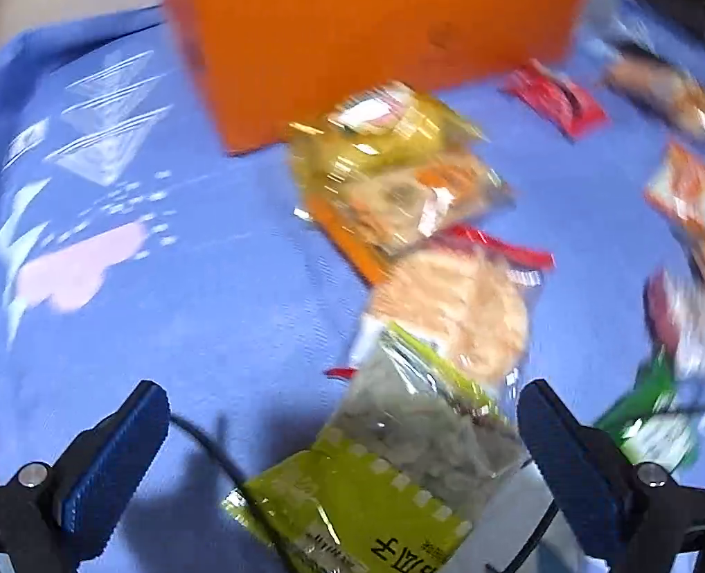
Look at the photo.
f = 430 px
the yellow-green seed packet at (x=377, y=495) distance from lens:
0.140 meters
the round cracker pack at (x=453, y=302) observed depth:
0.183 meters
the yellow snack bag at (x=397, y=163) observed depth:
0.217 meters
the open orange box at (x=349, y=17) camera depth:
0.211 meters
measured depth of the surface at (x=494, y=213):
0.236 meters
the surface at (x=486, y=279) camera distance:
0.192 meters
